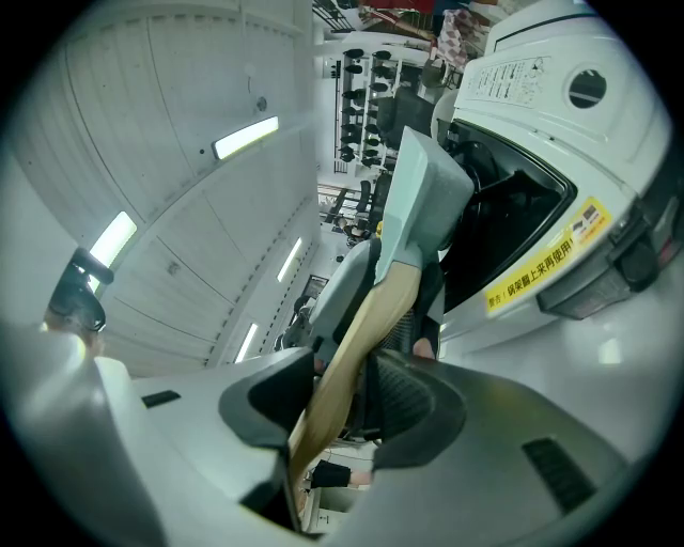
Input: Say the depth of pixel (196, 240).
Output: 1.49 m
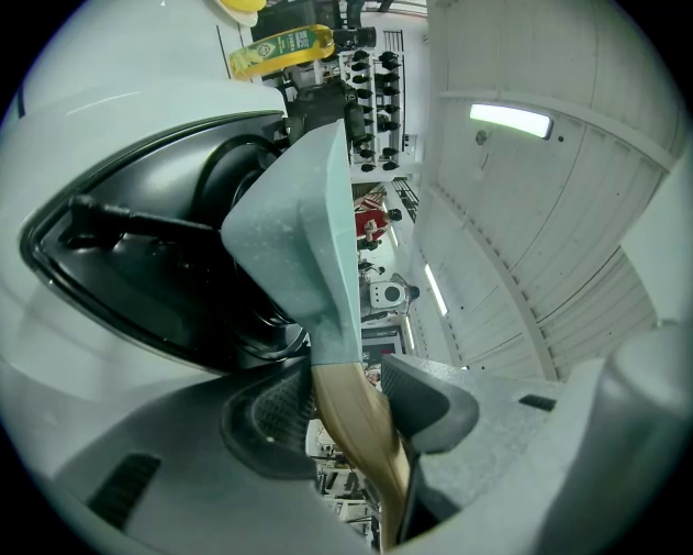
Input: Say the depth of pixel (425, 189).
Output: 3.25 m
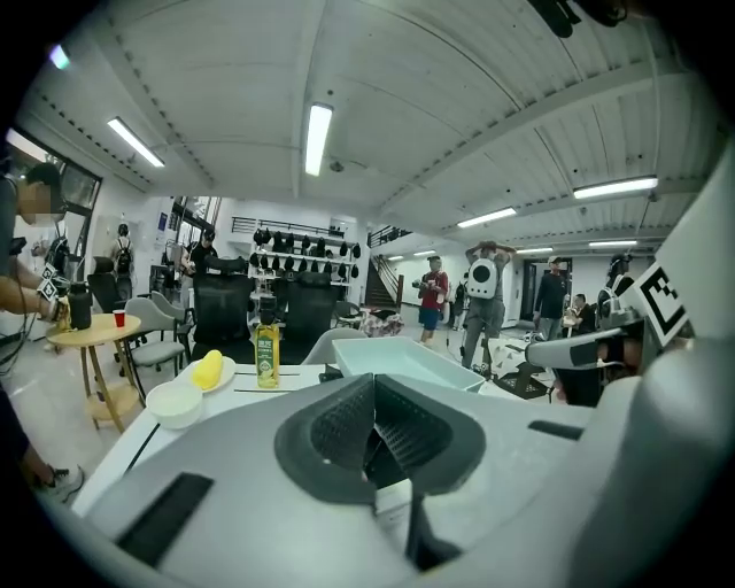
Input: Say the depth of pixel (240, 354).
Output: 1.03 m
